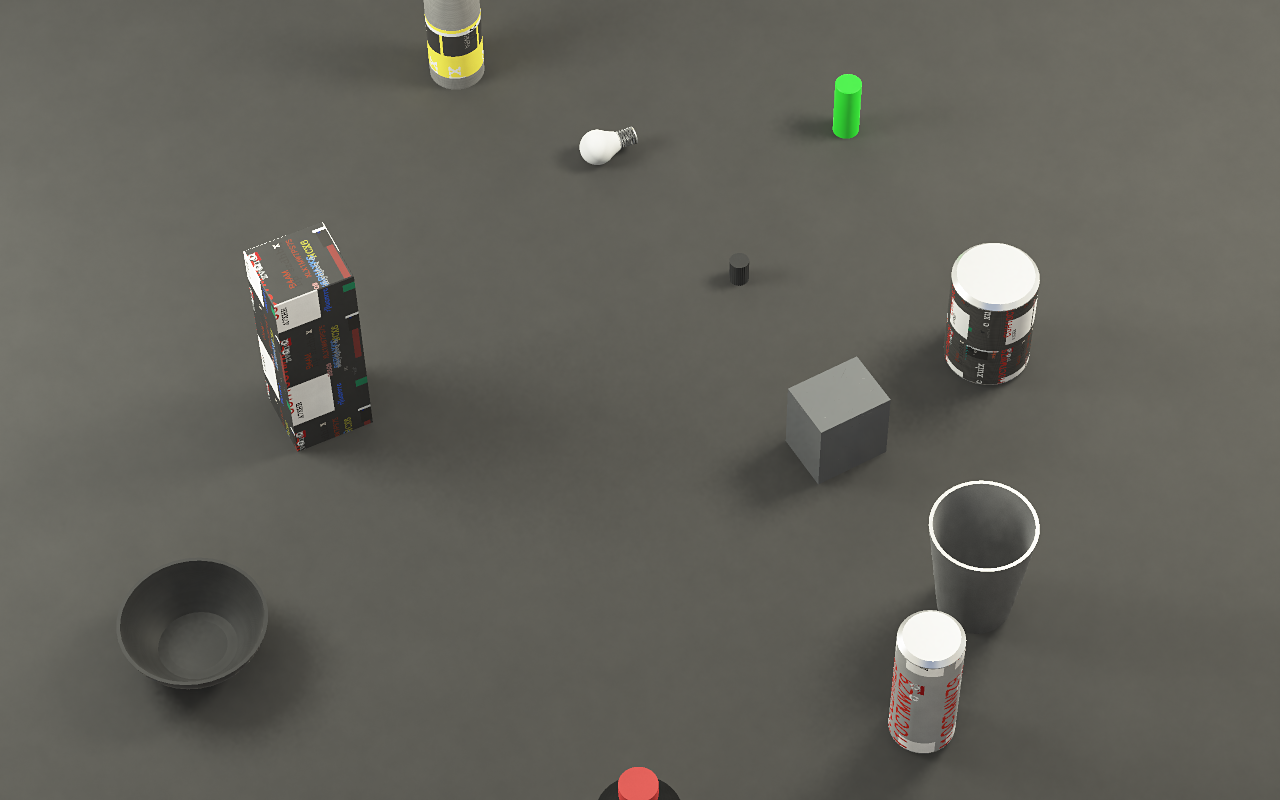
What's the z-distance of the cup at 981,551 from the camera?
2.62 m
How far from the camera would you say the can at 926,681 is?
2.45 m
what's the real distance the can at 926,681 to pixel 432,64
0.84 m
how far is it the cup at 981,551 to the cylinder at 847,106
0.48 m
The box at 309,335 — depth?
2.61 m
